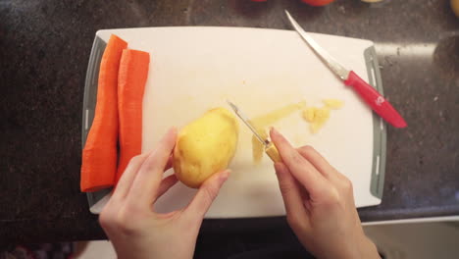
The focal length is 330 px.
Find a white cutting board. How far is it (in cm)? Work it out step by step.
Pixel: (256, 92)
Edge pixels: (97, 35), (372, 145)
Span in pixels = √((372 - 97)² + (145 - 35)²) = 296 px
True span ≈ 38.3 cm
Distance from the camera = focal length × true span / span in pixels = 330 × 38.3 / 296 = 42.7 cm
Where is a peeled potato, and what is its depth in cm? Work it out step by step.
Pixel: (205, 146)
Edge pixels: (180, 181), (229, 112)
Span in pixels = √((229 - 180)² + (181 - 112)²) = 85 px
True span ≈ 8.8 cm
Distance from the camera = focal length × true span / span in pixels = 330 × 8.8 / 85 = 34.2 cm
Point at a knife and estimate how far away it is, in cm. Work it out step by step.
Pixel: (353, 80)
Edge pixels: (285, 13), (404, 127)
Span in pixels = √((404 - 285)² + (127 - 13)²) = 165 px
True span ≈ 21.1 cm
Distance from the camera = focal length × true span / span in pixels = 330 × 21.1 / 165 = 42.2 cm
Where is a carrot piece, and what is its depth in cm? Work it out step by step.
Pixel: (104, 125)
Edge pixels: (94, 189), (114, 36)
Span in pixels = √((114 - 94)² + (189 - 36)²) = 154 px
True span ≈ 18.4 cm
Distance from the camera = focal length × true span / span in pixels = 330 × 18.4 / 154 = 39.4 cm
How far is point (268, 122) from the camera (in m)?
0.416
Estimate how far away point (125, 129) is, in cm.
39.3
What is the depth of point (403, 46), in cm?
47.5
